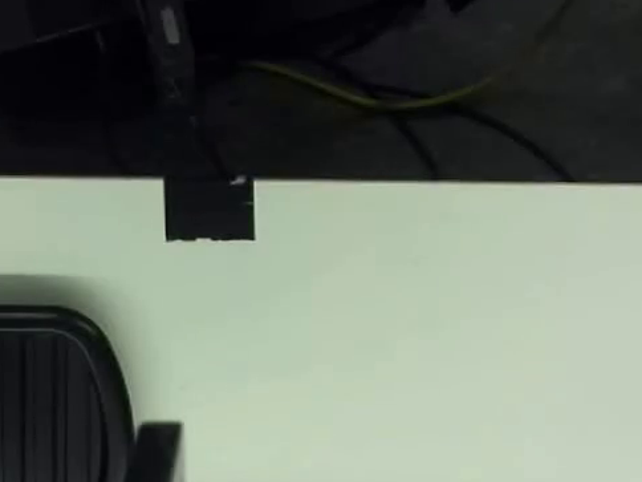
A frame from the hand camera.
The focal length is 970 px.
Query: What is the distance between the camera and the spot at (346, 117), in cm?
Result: 136.2 cm
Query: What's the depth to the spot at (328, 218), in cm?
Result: 55.5 cm
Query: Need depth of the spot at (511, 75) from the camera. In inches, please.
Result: 55.0 in
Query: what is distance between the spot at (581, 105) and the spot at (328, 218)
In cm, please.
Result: 94.3 cm
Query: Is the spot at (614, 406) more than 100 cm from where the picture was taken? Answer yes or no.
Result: No
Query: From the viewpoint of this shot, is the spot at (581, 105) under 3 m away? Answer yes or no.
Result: Yes
